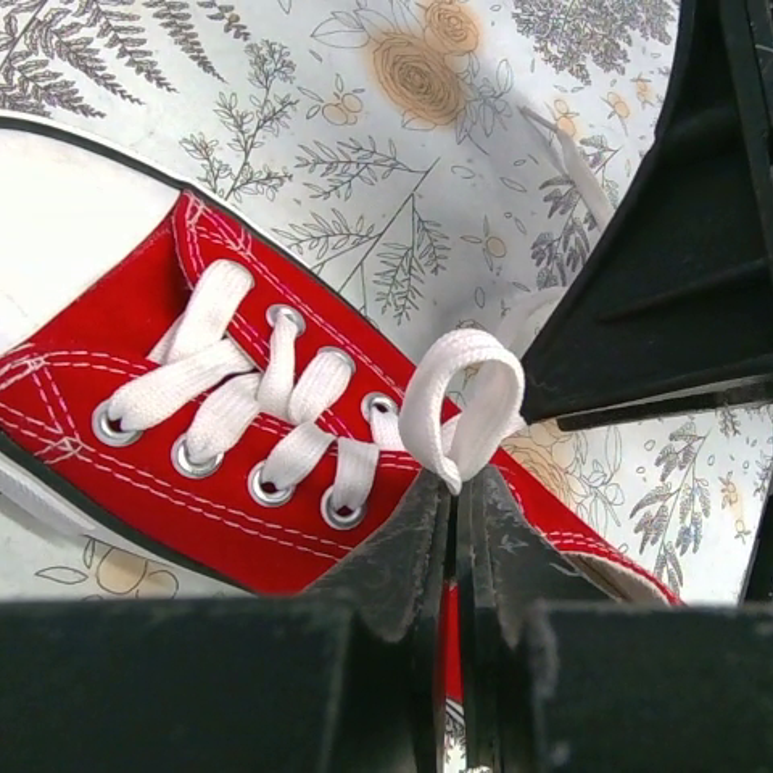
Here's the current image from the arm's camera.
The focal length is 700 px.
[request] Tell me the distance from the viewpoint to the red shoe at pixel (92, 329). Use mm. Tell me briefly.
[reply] Roughly 142 millimetres from the viewpoint.
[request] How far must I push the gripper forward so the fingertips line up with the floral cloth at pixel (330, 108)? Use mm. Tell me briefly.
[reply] 160 millimetres more.
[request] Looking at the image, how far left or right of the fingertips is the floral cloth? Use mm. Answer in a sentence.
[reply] It comes to 50 millimetres left.
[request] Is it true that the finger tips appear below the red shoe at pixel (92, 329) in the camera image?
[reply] Yes.
